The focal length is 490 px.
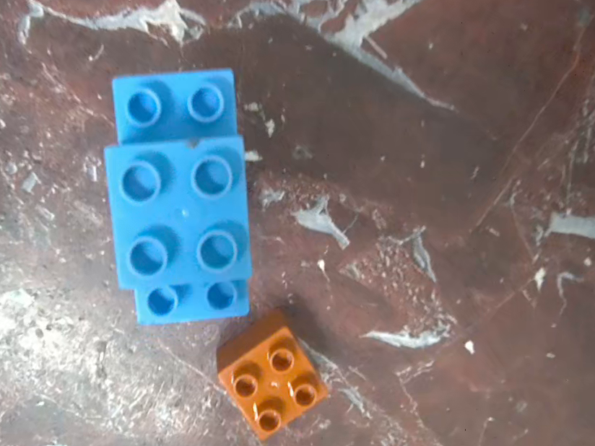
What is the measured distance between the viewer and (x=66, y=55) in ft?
0.554

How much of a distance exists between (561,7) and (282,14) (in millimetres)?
111

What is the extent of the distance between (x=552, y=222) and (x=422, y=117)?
0.072 meters

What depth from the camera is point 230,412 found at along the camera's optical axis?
8.07 inches

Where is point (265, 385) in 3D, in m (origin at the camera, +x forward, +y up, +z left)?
(0.185, -0.058, 0.013)

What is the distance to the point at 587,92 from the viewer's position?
0.211 metres

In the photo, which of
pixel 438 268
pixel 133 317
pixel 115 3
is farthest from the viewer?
pixel 438 268

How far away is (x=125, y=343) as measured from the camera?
19.1 centimetres

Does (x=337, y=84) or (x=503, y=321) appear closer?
(x=337, y=84)

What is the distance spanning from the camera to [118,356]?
0.191 m

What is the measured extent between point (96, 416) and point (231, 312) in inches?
3.94

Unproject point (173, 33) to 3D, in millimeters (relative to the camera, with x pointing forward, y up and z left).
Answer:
(175, 65, 47)

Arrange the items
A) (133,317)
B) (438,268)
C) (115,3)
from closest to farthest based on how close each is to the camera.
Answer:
(115,3), (133,317), (438,268)

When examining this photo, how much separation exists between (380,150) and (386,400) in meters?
0.101

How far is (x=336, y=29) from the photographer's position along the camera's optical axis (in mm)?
187

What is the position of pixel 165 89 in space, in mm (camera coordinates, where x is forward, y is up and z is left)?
(123, 32, 35)

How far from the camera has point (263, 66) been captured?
0.603 ft

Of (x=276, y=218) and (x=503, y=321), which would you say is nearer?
(x=276, y=218)

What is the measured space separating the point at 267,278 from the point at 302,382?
0.040m

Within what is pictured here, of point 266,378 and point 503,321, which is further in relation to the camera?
point 503,321

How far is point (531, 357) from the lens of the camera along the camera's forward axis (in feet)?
0.747

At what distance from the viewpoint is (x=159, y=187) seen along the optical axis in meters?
0.105

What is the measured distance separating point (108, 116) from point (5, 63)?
0.040 meters
